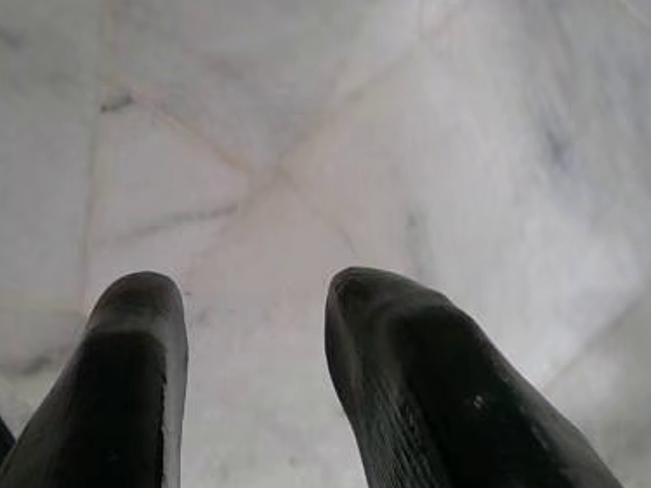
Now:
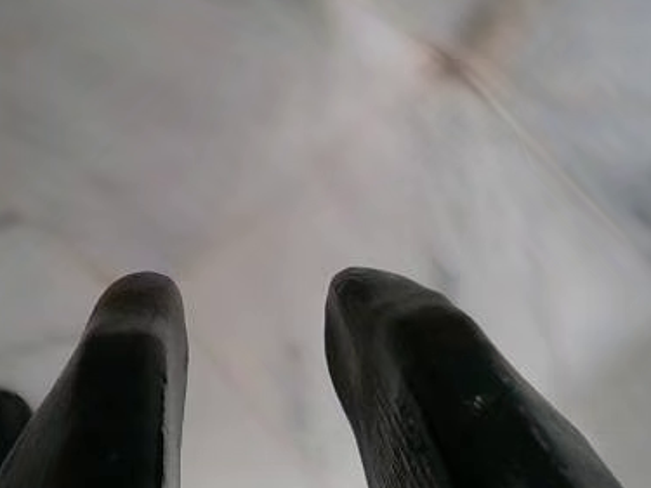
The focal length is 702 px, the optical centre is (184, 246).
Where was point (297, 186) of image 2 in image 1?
[408, 58]
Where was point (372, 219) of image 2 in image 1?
[483, 86]
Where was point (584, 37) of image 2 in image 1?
out of view
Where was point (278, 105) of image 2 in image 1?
out of view
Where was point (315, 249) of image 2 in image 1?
[429, 117]
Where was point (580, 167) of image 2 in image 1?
out of view
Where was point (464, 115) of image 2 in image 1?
out of view
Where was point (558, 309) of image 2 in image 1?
out of view
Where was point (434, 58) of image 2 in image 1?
out of view
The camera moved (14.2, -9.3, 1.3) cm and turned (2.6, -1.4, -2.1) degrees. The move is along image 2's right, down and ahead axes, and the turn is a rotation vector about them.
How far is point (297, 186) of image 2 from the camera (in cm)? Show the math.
Match in image 1: (408, 58)
Lens distortion: small
Corrected for the turn = (408, 58) rotated by (-2.6, 1.4, 2.1) degrees = (431, 99)
Parallax in x = 431 - 297 = 134 px
Pixels from centre = 431 - 184 = 247 px
Depth = (focal length * move right - pixels from centre * move ahead) / parallax = (702 * 14.2 - 247 * 1.3) / 134 = (9968.4 - 321.1) / 134 = 9647.3 / 134 = 72.0 cm
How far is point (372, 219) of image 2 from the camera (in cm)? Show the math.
Match in image 1: (483, 86)
Lens distortion: small
Corrected for the turn = (483, 86) rotated by (-2.6, 1.4, 2.1) degrees = (506, 129)
Parallax in x = 506 - 372 = 134 px
Pixels from centre = 506 - 184 = 322 px
Depth = (focal length * move right - pixels from centre * move ahead) / parallax = (702 * 14.2 - 322 * 1.3) / 134 = (9968.4 - 418.6) / 134 = 9549.8 / 134 = 71.3 cm
